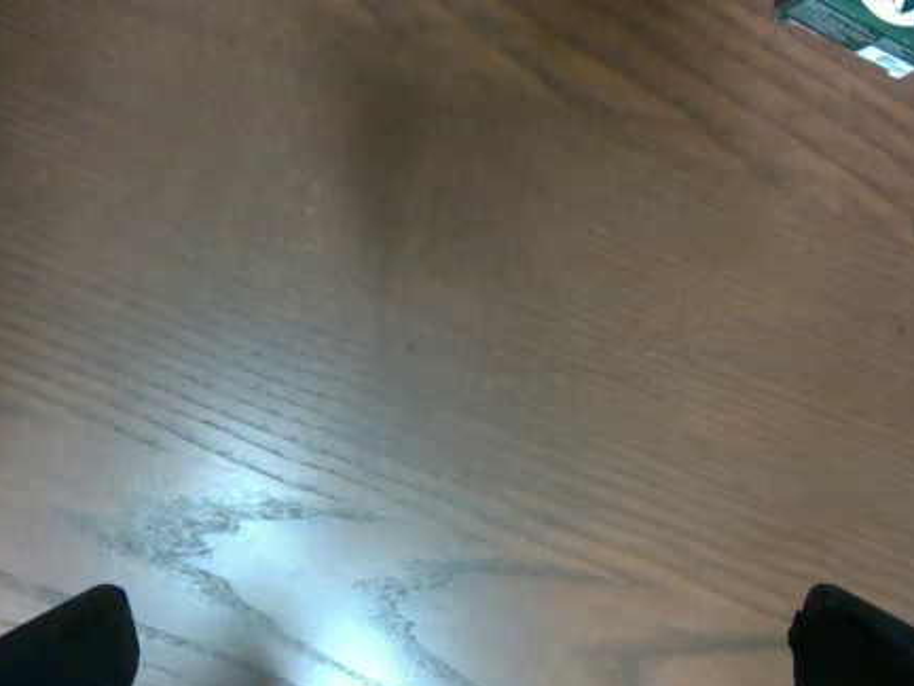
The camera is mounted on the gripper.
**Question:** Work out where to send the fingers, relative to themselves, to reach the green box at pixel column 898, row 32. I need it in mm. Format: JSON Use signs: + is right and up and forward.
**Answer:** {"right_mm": 167, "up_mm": 78, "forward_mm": 220}

